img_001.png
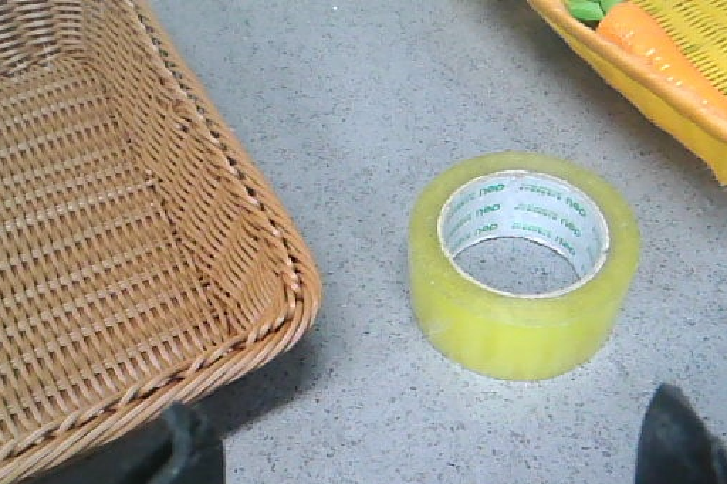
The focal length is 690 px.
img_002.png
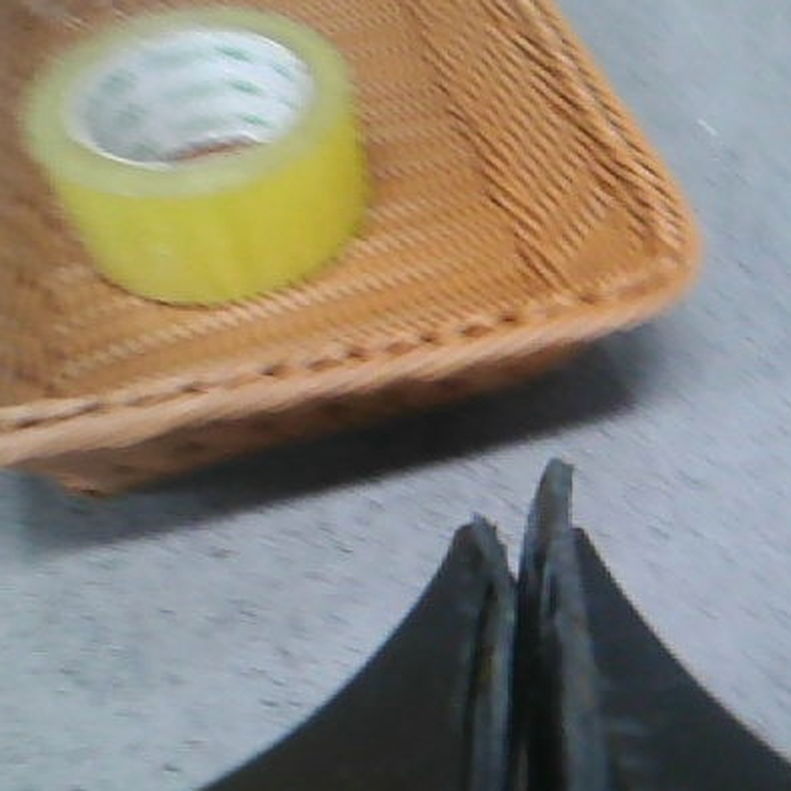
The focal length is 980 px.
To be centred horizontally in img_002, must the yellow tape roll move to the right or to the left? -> right
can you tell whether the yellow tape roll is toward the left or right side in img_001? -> right
